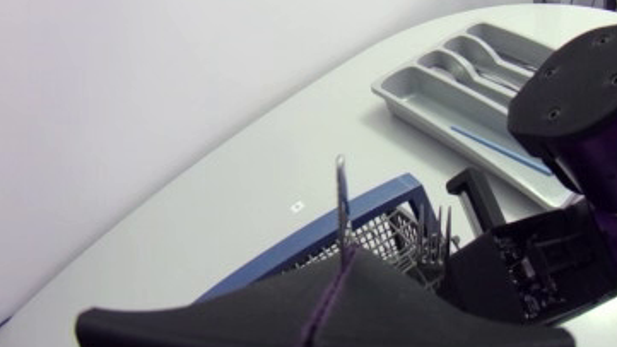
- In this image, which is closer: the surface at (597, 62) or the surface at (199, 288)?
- The surface at (597, 62)
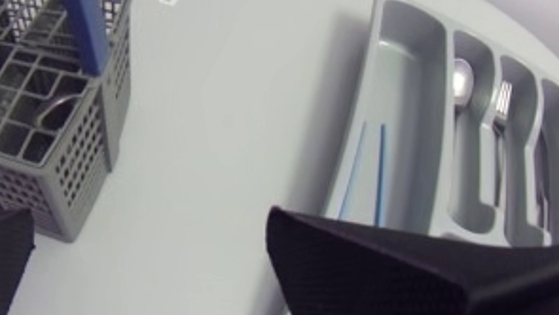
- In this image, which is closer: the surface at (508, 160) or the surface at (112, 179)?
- The surface at (112, 179)
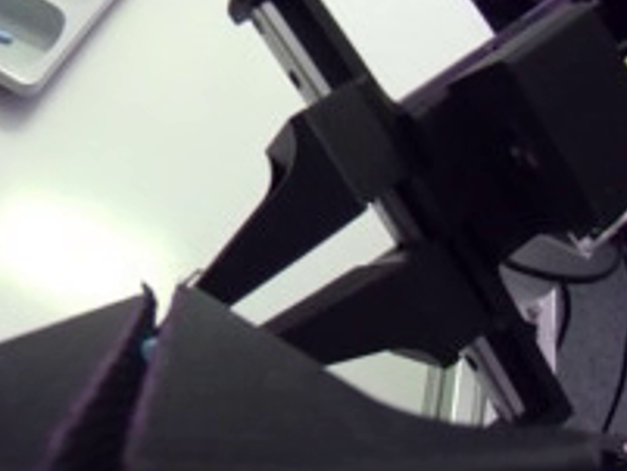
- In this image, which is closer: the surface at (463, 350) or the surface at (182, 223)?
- The surface at (463, 350)
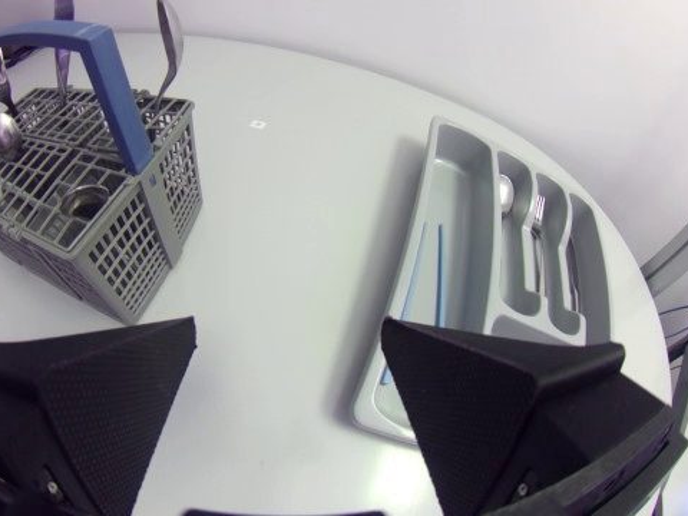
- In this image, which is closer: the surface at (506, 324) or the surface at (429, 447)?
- The surface at (429, 447)
